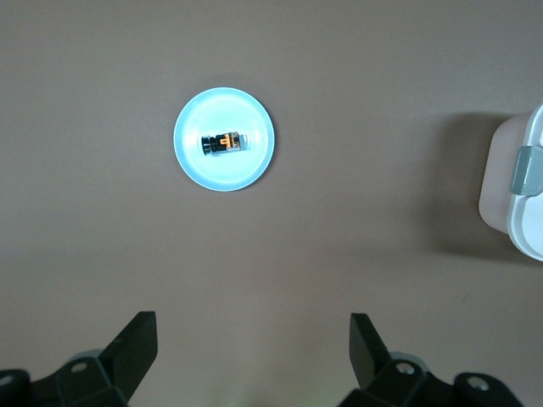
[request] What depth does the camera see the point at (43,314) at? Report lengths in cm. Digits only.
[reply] 68.6
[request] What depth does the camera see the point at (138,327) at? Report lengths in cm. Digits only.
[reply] 13.3
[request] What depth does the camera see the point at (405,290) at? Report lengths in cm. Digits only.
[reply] 62.1
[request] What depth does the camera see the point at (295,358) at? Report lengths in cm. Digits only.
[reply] 65.7
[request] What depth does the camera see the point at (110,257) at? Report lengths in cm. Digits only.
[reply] 65.8
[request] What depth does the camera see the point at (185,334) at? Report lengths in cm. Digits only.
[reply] 66.8
